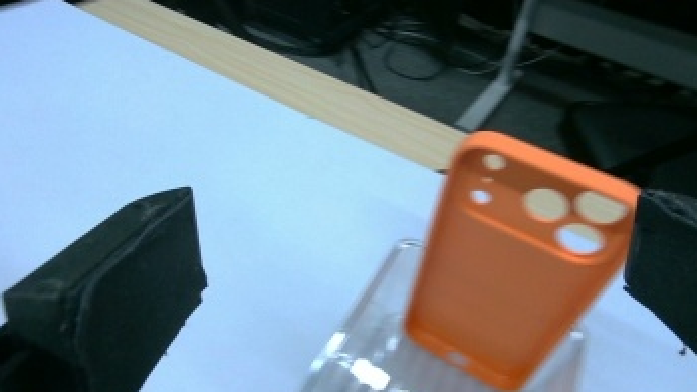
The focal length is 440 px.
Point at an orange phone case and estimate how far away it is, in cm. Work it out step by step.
Position in the image: (529, 240)
Edges: (431, 235), (595, 296)
Size in pixels = √((595 − 431)² + (296 − 235)²) = 175 px
Real size ≈ 7.6 cm
Depth = focal length × real size / size in pixels = 440 × 7.6 / 175 = 19.1 cm
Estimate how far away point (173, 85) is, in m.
0.43
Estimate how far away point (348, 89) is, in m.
0.50
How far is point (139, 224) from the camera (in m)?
0.07
